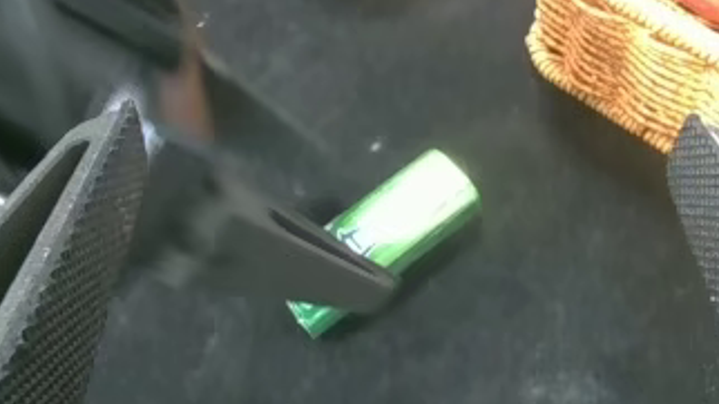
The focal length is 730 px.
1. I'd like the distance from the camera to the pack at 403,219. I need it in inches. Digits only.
10.7
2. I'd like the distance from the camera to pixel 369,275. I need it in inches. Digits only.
8.1
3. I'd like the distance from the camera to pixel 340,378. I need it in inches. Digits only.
10.4
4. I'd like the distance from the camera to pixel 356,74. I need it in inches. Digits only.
13.0
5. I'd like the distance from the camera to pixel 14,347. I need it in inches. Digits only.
3.2
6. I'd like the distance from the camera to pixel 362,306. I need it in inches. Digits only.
8.3
